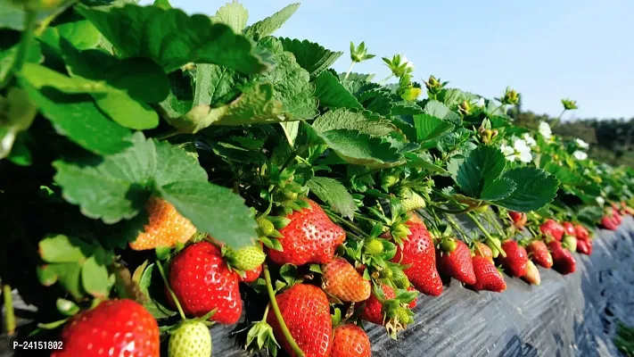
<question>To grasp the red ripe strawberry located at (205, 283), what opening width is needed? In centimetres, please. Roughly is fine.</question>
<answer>3</answer>
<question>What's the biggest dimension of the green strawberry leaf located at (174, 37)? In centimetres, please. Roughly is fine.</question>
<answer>8</answer>
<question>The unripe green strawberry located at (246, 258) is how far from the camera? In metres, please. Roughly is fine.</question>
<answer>0.32</answer>
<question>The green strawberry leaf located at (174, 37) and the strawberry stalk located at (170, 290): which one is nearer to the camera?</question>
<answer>green strawberry leaf</answer>
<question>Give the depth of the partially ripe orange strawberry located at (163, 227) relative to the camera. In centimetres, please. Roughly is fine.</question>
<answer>30</answer>
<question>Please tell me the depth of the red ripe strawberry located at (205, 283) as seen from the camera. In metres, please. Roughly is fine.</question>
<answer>0.31</answer>
